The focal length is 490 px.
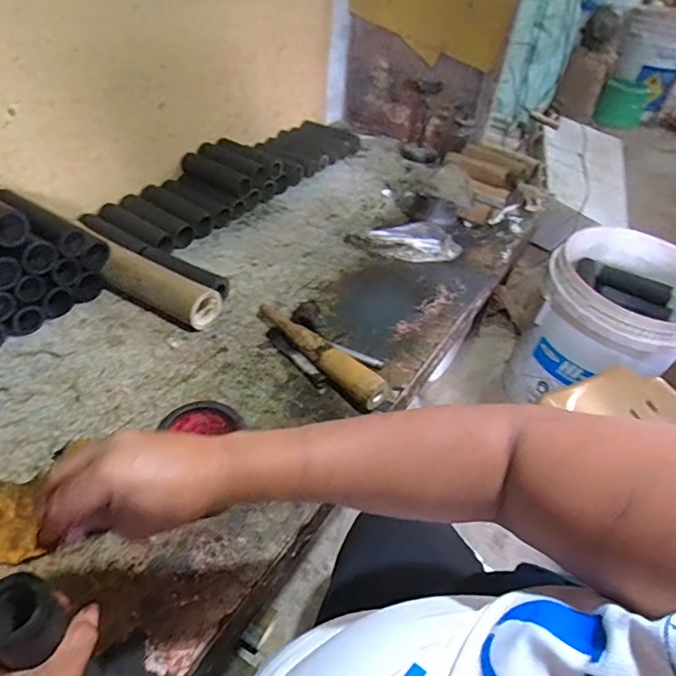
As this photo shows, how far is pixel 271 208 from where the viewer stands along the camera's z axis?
3.959ft

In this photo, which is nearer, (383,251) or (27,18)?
(27,18)

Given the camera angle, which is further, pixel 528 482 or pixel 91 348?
pixel 91 348

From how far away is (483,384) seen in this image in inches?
64.14

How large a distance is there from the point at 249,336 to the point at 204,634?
1.537ft

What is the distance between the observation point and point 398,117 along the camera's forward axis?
1.556 metres

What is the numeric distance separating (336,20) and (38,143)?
37.30 inches

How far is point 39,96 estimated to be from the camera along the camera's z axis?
853 millimetres

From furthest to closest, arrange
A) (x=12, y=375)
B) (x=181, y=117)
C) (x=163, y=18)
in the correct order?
(x=181, y=117) → (x=163, y=18) → (x=12, y=375)

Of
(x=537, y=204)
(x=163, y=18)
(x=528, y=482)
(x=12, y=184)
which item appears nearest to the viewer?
(x=528, y=482)

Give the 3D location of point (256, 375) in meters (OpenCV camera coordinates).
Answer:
(-0.129, 0.059, 0.777)

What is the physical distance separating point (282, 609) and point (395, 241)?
0.828m

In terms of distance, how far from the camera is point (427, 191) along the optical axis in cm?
112.3

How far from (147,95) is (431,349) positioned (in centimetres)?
78.2

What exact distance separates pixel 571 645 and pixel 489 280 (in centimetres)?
91.1

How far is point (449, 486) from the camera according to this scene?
35.9cm

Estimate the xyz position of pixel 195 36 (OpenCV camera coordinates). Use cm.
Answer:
(-30.4, -64.3, 104.1)

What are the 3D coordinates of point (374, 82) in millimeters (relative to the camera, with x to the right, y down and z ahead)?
(113, -799, 1527)

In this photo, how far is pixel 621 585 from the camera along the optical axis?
10.42 inches

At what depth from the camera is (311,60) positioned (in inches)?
54.41

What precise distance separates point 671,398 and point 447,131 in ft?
3.099

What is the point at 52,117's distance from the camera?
0.884 m

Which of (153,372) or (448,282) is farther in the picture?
(448,282)
